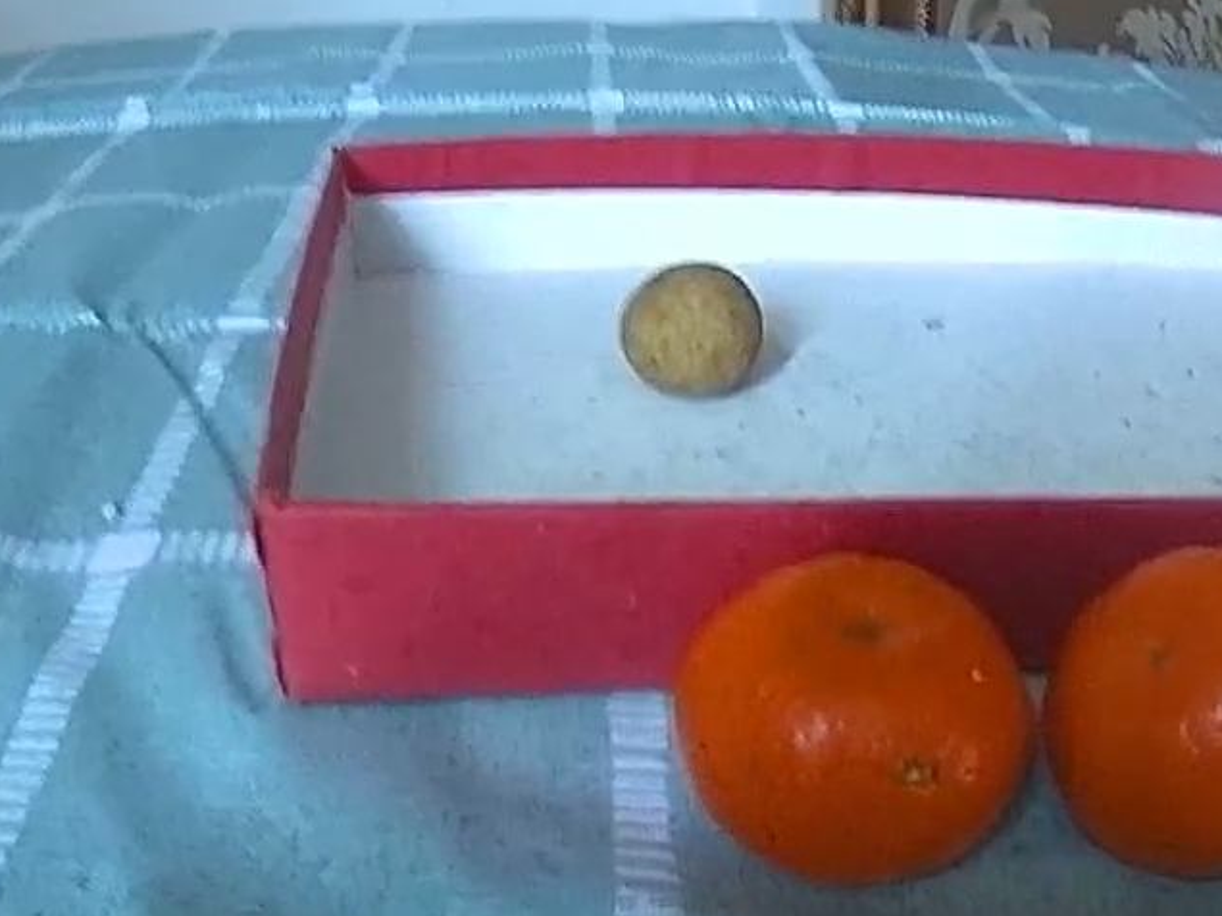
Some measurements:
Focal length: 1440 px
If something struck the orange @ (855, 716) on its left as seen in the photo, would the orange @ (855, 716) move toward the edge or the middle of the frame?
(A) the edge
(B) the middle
A
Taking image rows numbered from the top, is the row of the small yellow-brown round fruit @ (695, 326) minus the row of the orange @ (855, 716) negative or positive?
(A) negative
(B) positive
A
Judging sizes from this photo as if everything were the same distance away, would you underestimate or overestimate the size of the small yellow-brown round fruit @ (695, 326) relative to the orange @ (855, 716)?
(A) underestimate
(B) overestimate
A
